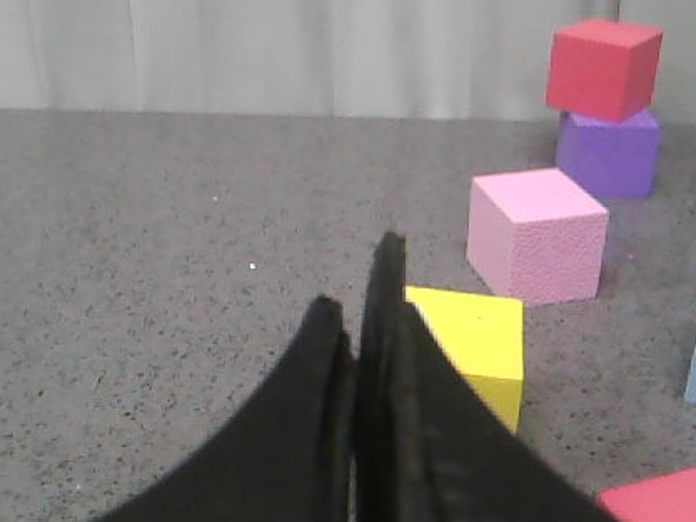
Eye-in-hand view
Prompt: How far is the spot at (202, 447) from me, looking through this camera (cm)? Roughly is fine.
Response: 8cm

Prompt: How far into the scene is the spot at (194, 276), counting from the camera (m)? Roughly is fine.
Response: 0.52m

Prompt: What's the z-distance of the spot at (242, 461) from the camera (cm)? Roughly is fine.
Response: 8cm

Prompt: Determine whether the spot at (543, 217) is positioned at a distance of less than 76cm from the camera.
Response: yes

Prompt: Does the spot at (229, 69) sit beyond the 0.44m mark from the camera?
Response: yes

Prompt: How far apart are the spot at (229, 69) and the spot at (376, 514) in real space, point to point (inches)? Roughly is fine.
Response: 27in

